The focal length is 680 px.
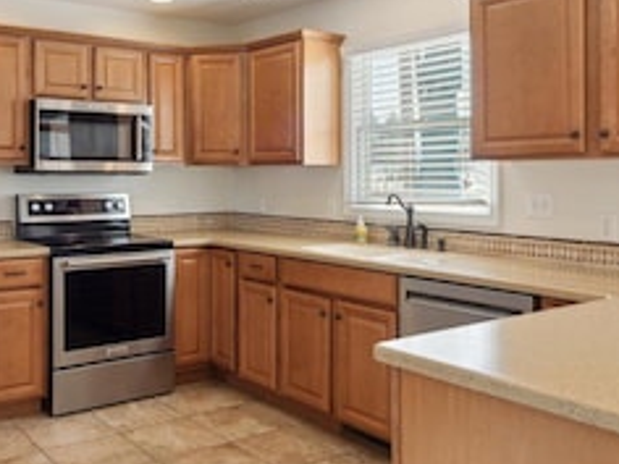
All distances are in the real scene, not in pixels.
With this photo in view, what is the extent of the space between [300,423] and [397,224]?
1.25 meters

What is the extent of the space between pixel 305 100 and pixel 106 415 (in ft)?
7.13

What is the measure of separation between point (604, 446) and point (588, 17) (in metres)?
1.89

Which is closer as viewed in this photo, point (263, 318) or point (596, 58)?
point (596, 58)

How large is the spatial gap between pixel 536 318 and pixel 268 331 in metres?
2.12

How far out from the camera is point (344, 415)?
11.7 feet

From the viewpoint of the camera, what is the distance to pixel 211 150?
15.2 ft

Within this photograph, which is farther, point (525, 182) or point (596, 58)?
point (525, 182)

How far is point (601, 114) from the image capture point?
275 cm

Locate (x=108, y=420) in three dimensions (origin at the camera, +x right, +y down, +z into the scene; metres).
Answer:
(-1.11, 1.02, 3.70)

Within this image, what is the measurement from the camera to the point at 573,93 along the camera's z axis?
9.28 feet

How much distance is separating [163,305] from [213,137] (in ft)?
4.03

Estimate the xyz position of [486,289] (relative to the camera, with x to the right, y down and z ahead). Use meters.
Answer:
(0.67, 0.21, 2.90)

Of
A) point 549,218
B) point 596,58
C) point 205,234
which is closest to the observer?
point 596,58

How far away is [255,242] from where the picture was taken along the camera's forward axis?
167 inches

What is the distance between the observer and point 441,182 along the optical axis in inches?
154

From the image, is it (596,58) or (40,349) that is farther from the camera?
(40,349)

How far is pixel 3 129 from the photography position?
12.2ft

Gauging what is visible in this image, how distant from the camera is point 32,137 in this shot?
3.78 meters

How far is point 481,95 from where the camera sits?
3134 mm

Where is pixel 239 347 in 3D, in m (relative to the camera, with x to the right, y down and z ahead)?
(-0.45, 0.68, 4.20)

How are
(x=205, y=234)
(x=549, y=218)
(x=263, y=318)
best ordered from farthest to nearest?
(x=205, y=234) > (x=263, y=318) > (x=549, y=218)

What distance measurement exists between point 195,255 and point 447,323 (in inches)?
72.1
